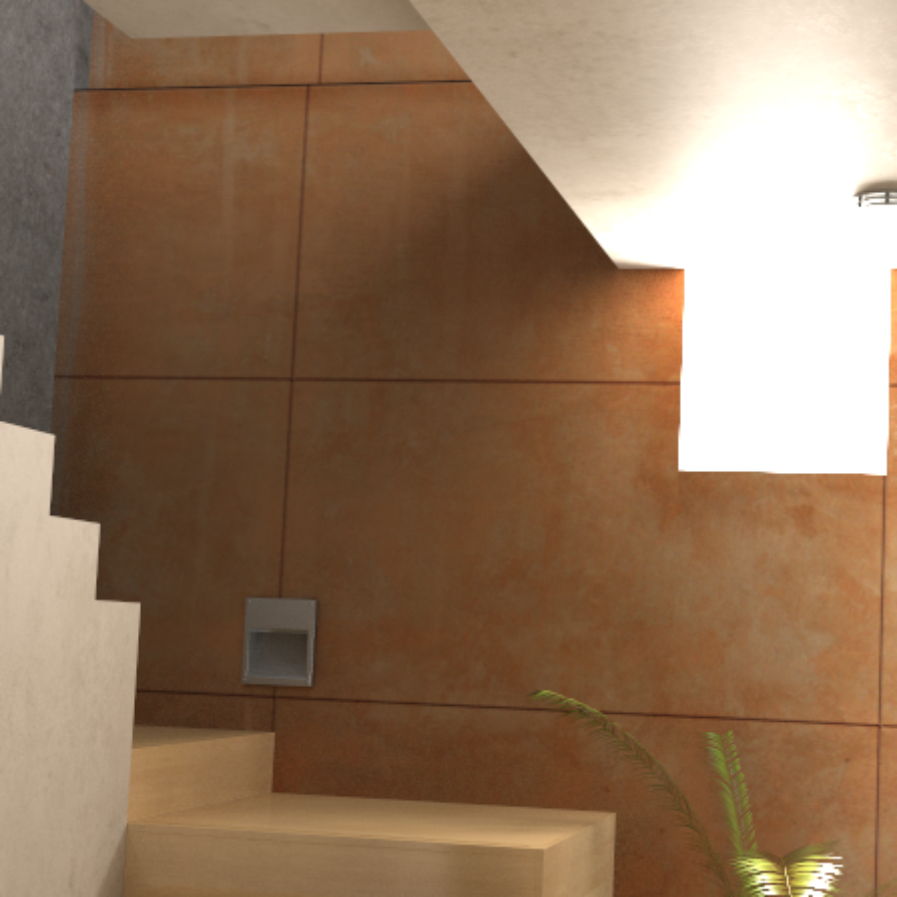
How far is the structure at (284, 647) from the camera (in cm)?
542.6
